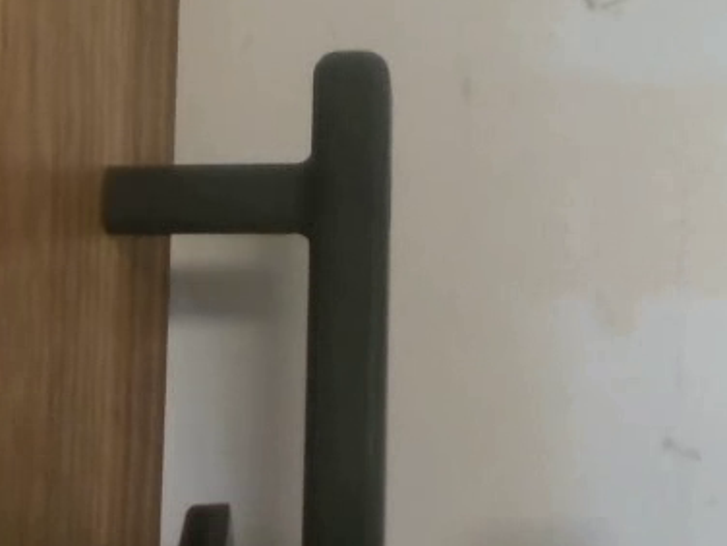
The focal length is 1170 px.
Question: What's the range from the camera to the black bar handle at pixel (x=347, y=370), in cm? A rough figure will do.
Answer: 21 cm.

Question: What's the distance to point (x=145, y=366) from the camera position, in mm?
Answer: 258 mm.

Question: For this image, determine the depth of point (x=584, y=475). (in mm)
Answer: 271 mm.

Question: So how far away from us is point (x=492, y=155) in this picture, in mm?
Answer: 284 mm.

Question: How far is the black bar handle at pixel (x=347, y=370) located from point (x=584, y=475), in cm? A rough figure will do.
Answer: 9 cm.

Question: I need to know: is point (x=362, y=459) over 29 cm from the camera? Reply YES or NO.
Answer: NO.

